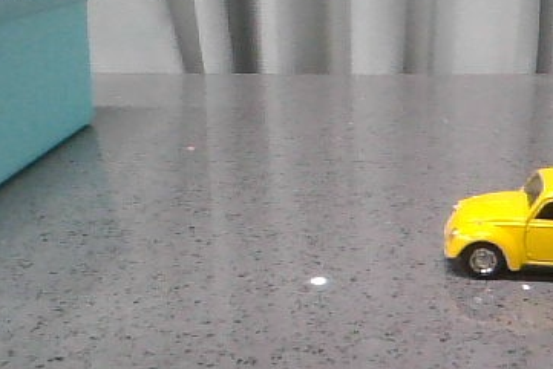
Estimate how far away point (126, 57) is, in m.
0.745
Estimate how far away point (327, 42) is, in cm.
83.6
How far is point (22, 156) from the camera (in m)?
0.438
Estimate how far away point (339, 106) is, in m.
0.872
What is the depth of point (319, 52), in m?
0.823
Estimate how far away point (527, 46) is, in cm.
73.9
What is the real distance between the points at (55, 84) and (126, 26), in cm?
27.5
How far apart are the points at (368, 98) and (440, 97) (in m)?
0.087
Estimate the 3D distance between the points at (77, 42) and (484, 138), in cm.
40.9
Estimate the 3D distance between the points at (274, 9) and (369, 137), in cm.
15.5
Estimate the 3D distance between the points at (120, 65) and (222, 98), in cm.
10.4
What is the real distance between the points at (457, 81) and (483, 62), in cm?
3.5
